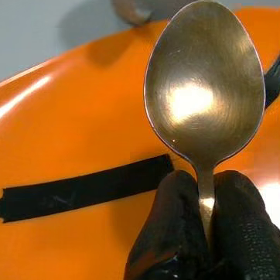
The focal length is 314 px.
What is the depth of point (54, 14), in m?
0.20
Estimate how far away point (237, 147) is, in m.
0.11
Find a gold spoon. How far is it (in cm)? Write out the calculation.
Position in the image: (204, 79)
Endpoints: (144, 90), (252, 138)
Apparent size = √((252 − 144)² + (138 − 90)²) = 118 px
Physical size ≈ 4.1 cm
Depth = focal length × physical size / apparent size = 314 × 4.1 / 118 = 10.9 cm
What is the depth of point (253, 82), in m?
0.11
